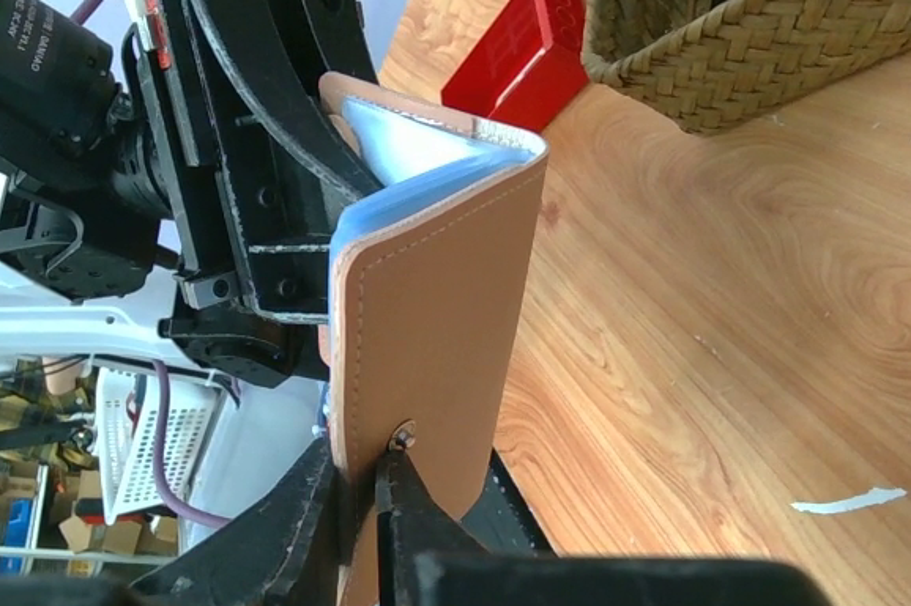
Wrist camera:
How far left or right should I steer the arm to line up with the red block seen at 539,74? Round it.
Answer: 0.08 meters right.
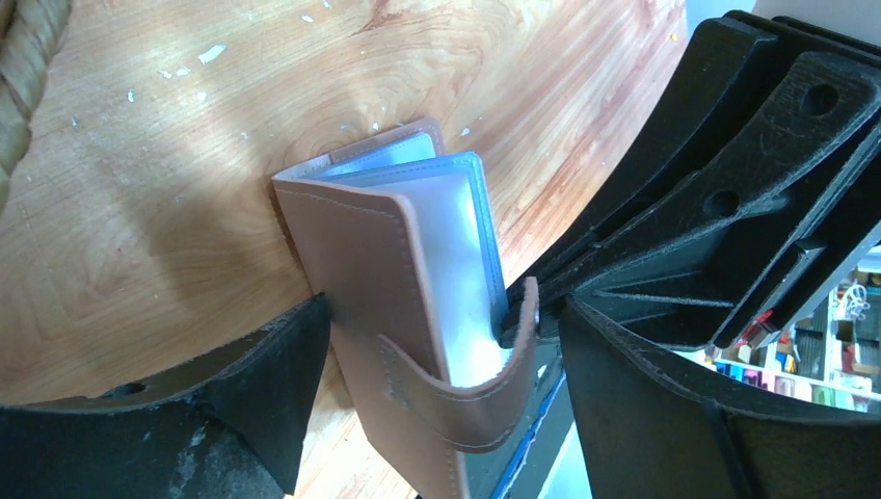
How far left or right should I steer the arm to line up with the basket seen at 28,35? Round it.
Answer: 0.09 meters left.
